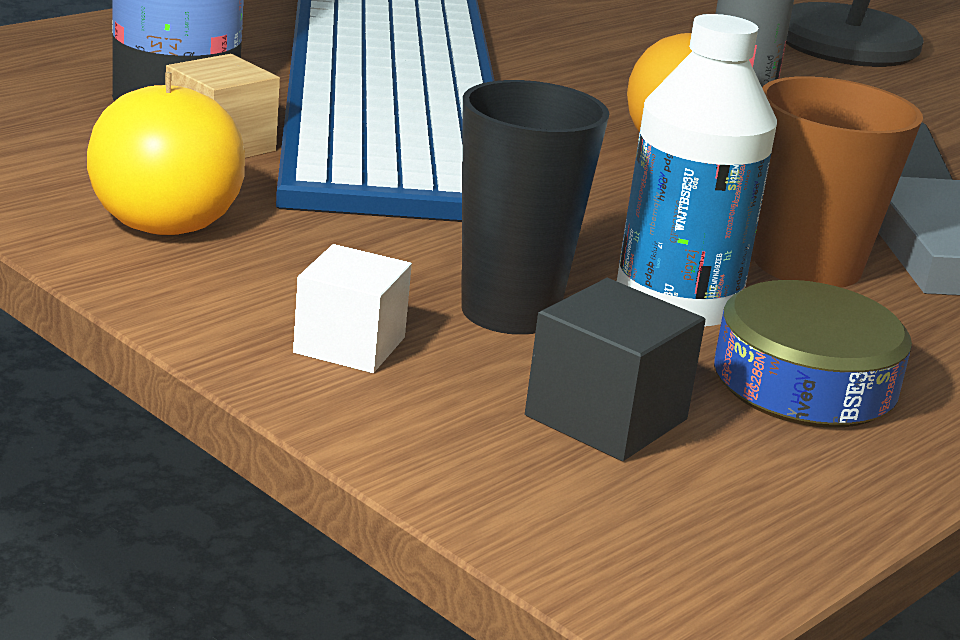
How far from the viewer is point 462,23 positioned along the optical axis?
1168 mm

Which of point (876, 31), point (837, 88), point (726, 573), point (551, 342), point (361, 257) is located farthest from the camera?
point (876, 31)

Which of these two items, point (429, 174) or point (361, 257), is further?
point (429, 174)

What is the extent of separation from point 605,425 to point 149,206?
26.1 cm

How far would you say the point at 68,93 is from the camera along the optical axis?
1.015m

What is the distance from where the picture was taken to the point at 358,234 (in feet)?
2.876

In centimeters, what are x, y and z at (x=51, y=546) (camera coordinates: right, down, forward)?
(-41.3, 21.8, 162.9)

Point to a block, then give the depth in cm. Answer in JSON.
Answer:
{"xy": [613, 367], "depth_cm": 68.7}

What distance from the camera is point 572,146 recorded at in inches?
29.36

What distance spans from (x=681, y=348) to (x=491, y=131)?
130 mm

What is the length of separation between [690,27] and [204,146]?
1.851 feet

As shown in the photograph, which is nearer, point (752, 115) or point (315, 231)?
point (752, 115)

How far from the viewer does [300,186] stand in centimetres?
89.0

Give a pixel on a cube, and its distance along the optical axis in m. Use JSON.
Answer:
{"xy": [351, 308], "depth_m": 0.735}

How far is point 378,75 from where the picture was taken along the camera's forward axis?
1.052 meters

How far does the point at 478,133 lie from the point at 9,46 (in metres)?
0.454

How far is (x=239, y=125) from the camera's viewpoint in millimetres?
940

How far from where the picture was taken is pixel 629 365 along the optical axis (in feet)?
2.237

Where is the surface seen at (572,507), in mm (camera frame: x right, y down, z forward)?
(36, 74, 666)
